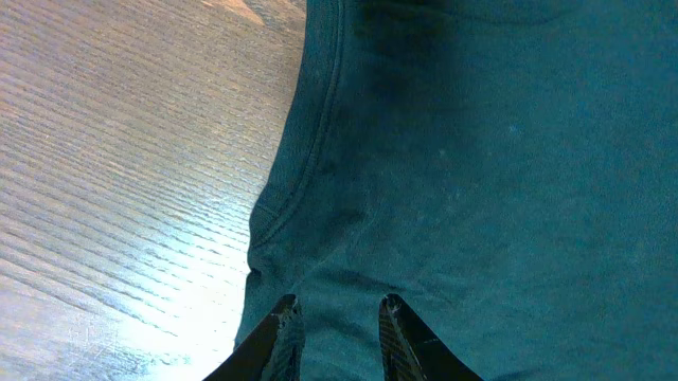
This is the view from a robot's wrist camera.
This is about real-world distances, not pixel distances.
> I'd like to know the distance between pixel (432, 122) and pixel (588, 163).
4.2 inches
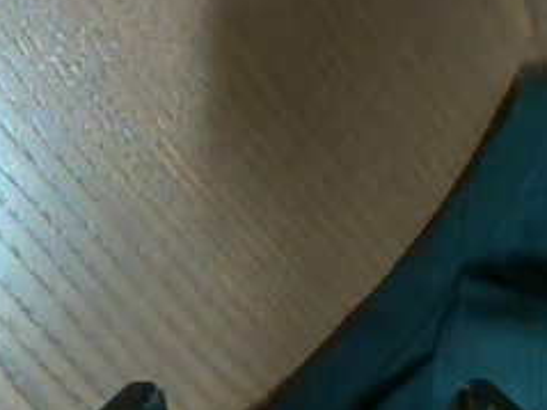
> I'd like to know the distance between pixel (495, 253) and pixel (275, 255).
2.7 inches
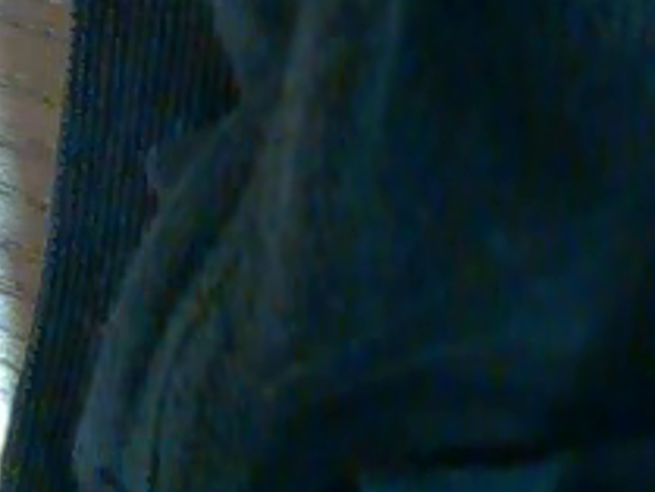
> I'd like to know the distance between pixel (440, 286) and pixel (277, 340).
0.6 inches
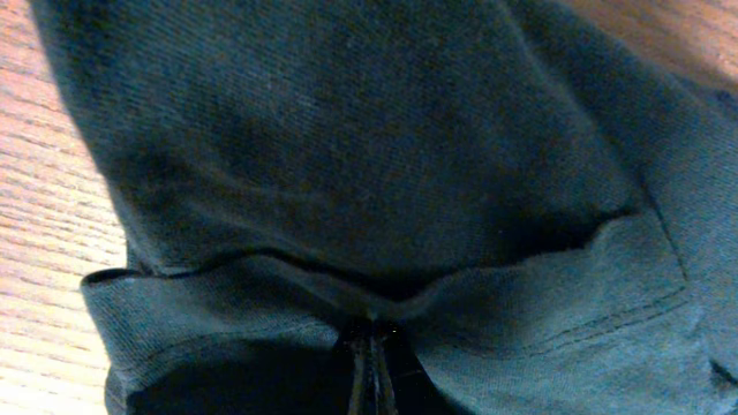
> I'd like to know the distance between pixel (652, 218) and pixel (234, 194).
3.6 inches
